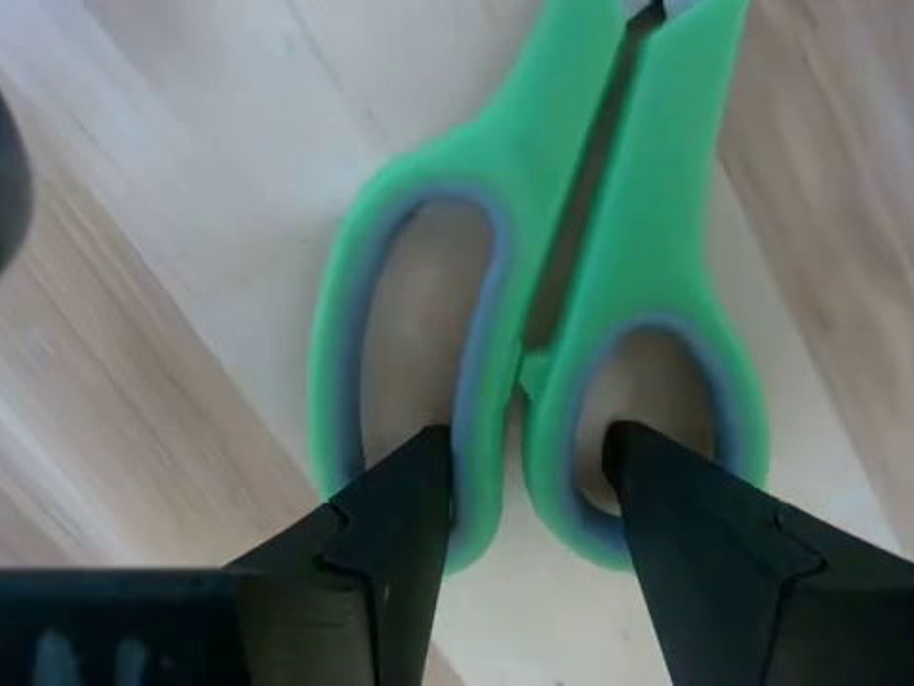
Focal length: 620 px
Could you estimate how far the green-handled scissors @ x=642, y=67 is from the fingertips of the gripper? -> Close to 0.065 metres.
